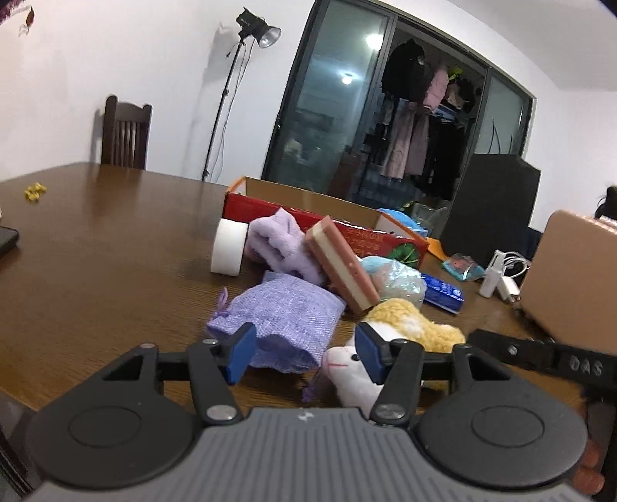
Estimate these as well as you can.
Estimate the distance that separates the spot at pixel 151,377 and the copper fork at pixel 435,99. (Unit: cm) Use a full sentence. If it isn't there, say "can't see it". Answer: can't see it
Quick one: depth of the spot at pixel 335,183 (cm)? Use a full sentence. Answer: In this image, the depth of the spot at pixel 335,183 is roughly 192 cm.
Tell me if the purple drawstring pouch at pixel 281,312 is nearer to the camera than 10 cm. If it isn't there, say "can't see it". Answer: no
